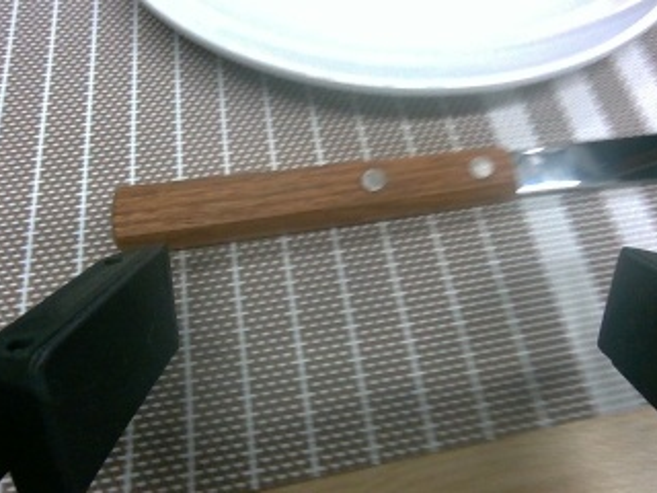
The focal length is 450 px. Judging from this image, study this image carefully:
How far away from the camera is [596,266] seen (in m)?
0.110

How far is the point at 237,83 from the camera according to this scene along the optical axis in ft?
0.447

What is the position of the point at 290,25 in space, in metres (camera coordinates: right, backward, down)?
(-0.012, -0.139, -0.069)

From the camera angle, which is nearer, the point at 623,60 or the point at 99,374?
the point at 99,374

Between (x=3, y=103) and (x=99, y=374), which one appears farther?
(x=3, y=103)

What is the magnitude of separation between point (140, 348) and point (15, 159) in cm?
8.6

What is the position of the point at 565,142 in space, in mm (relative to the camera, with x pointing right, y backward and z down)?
(68, -125, -30)

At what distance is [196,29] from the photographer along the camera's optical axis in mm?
119

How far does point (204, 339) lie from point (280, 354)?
1.8cm

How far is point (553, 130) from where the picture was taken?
0.126 m

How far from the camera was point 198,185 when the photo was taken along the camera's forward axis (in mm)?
110

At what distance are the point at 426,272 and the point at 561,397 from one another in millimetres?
42

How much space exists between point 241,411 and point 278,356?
1.4 centimetres

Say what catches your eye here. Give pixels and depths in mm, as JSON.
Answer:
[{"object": "plate", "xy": [403, 42], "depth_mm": 138}, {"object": "striped mat", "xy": [323, 339], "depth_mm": 106}, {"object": "wood-handled knife", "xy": [323, 196], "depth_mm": 108}]

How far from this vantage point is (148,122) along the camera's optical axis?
132 millimetres

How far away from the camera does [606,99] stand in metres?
0.130

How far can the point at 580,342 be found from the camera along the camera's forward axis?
4.07 inches

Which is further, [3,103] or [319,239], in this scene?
[3,103]
